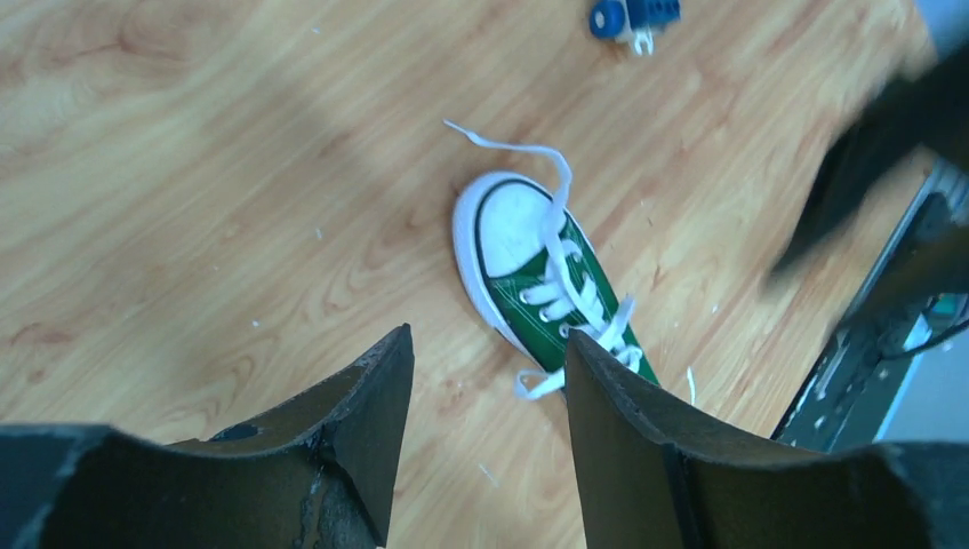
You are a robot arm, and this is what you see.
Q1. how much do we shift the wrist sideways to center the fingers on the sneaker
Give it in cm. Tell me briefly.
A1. That's 2.6 cm right.

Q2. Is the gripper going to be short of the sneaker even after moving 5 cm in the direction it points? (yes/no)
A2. yes

